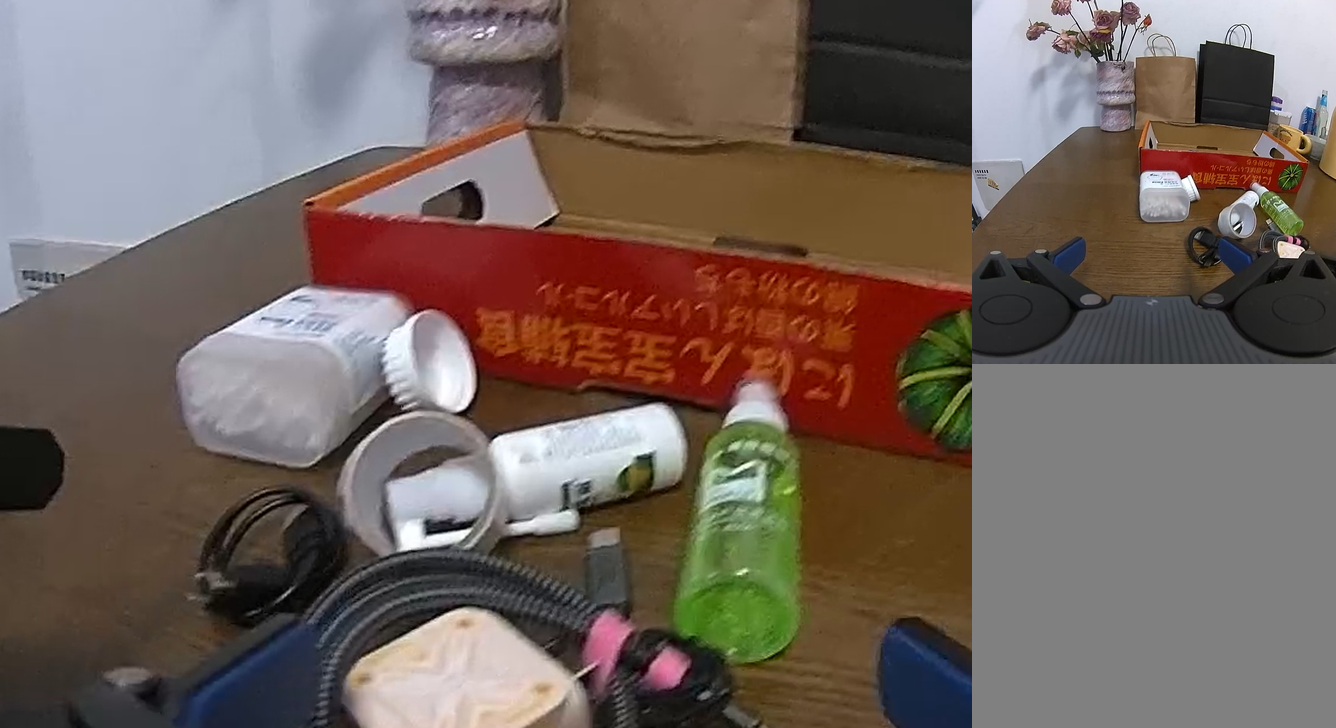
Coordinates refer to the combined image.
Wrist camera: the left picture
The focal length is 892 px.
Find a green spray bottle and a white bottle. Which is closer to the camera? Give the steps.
Green spray bottle: pixel (740, 522), depth ≈ 23.8 cm
White bottle: pixel (590, 461), depth ≈ 28.0 cm
Depths: 23.8 < 28.0
Answer: green spray bottle
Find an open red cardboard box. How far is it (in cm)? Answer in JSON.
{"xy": [722, 342], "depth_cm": 33.2}
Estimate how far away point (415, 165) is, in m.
0.449
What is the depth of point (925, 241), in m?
0.501
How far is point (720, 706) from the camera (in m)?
0.197
